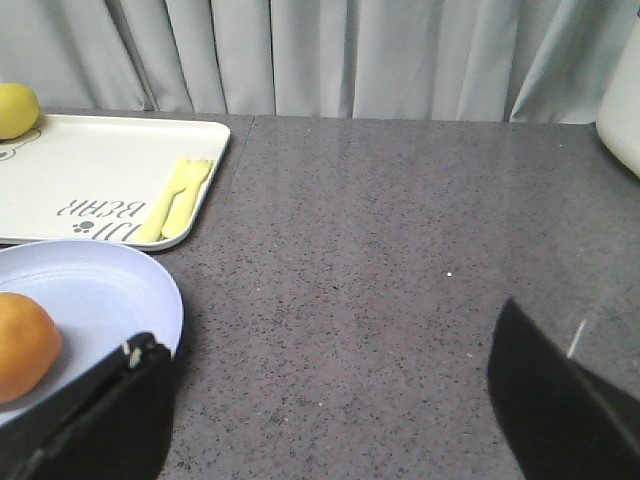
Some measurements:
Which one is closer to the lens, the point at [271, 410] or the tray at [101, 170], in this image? Pretty sure it's the point at [271, 410].
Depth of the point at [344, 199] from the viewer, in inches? About 21.6 in.
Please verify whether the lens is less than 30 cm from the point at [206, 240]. nope
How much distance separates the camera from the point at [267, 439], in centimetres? Approximately 32.1 cm.
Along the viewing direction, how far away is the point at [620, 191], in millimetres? Its depth is about 572 mm.
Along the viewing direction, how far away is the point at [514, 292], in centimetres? Around 43.5 cm.
